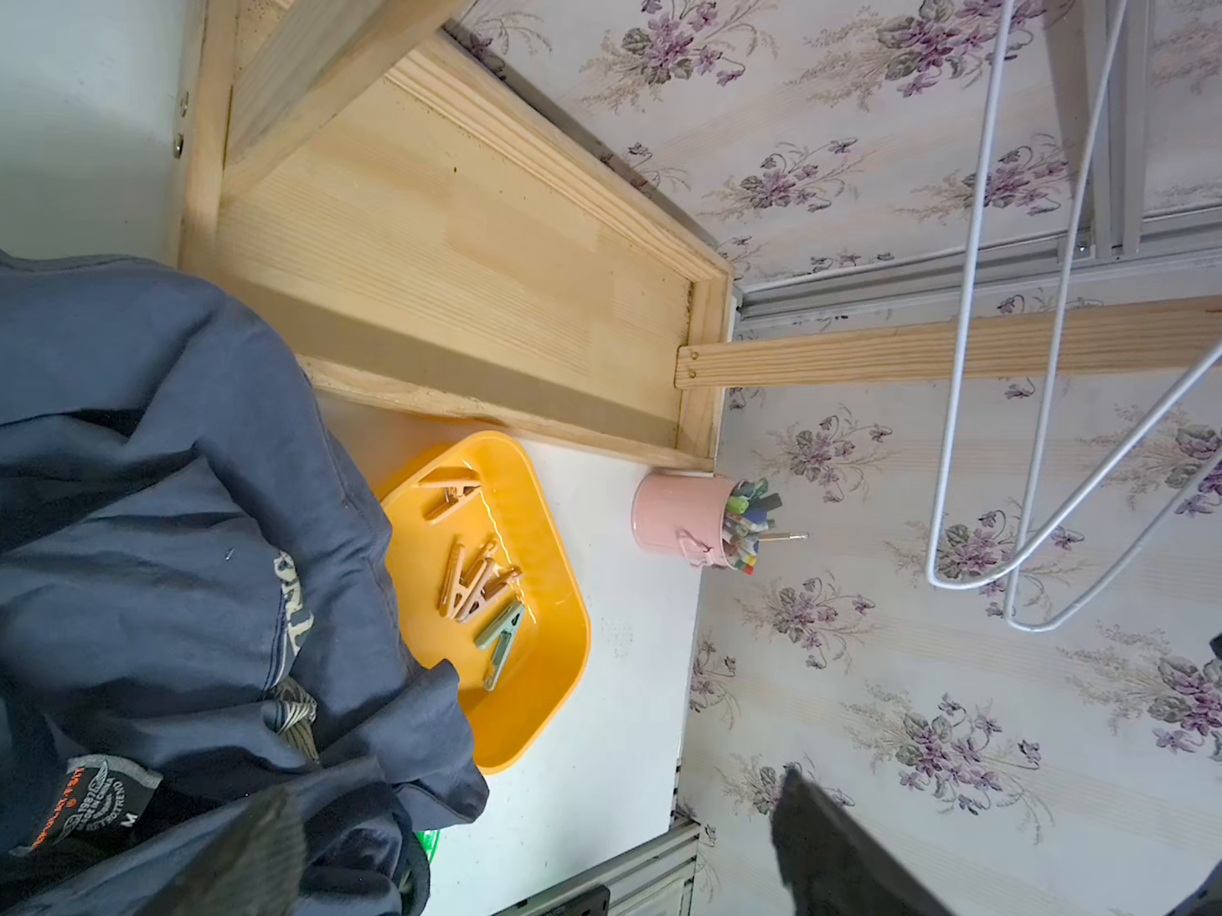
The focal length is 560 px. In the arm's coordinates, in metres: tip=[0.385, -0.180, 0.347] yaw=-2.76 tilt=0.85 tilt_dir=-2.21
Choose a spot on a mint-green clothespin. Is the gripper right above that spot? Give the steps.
Mint-green clothespin: at (501, 629)
Going straight down, the gripper lands at: (195, 590)
Gap right in the picture ≈ 0.260 m
Gap up in the picture ≈ -0.088 m
Picture right, in the arm's axes = (cos(yaw), sin(yaw)) = (cos(-2.76), sin(-2.76)) = (-0.928, -0.372)
Picture up, in the arm's axes = (-sin(yaw), cos(yaw)) = (0.372, -0.928)
Move = gap right × picture right + gap up × picture up = 0.260 × (-0.928, -0.372) + (-0.088) × (0.372, -0.928) = (-0.274, -0.015) m
Target = tip + move = (0.385, -0.180) + (-0.274, -0.015) = (0.111, -0.195) m
Length of the move = √((-0.274)² + (-0.015)²) = 0.274 m
Lined up (within 0.02 m)? 0.274 ≥ 0.02, so no
